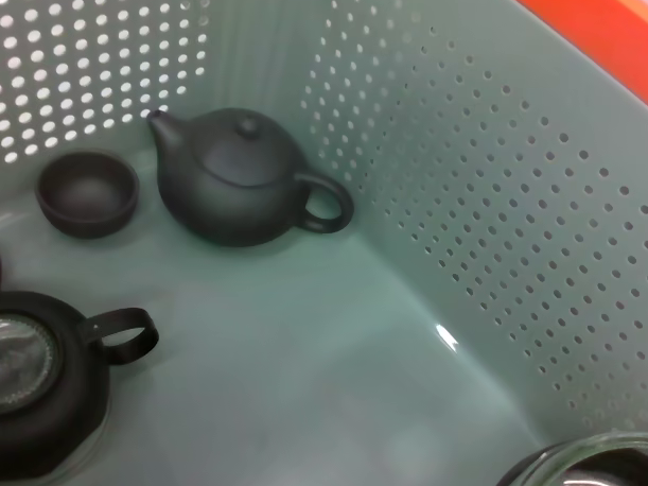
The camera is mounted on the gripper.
Along the viewing direction, how far away is the dark teapot located at x=238, y=177 (inches)? Leave out the unit.

13

What depth does the camera see the surface at x=54, y=183 at (inches)? Leave out the unit.

13

The surface at x=617, y=16 or the surface at x=439, y=149, farther from camera?

surface at x=439, y=149

Ranking the surface at x=491, y=89 and the surface at x=524, y=377 by distance from the camera, which comes out farther?

surface at x=524, y=377

how far is the surface at x=54, y=183 from the dark teapot located at x=238, y=177 in real life
Answer in inches. Leave out the unit.

4

